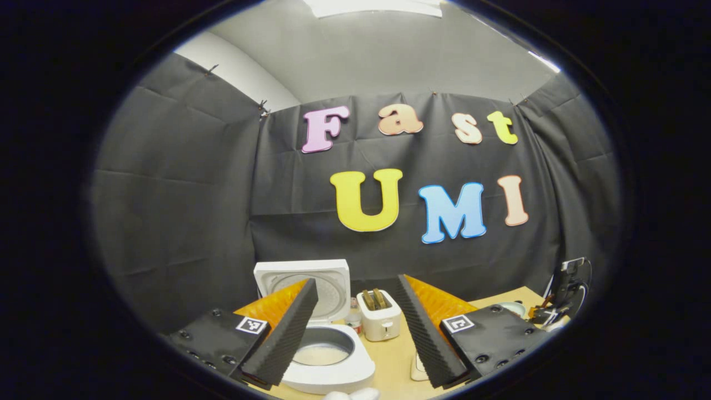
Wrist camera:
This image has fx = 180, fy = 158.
Compute the norm of the vector from the spot at pixel <412, 246> to the spot at pixel <414, 114>. [m]
0.861 m
Tell me how far into the scene the spot at pixel <478, 161> sits, measured from the camera. [m]
0.815 m
depth from camera for the spot at pixel <414, 114>
[m]
0.915 m
What's the distance to the spot at pixel <412, 246> from the camera position, in m?
0.834 m
Out of the spot at pixel <385, 126> and the spot at pixel <264, 269>, which one is the farther away?
the spot at pixel <385, 126>
What depth does the camera see the spot at pixel <484, 251> at, in m?
0.746 m
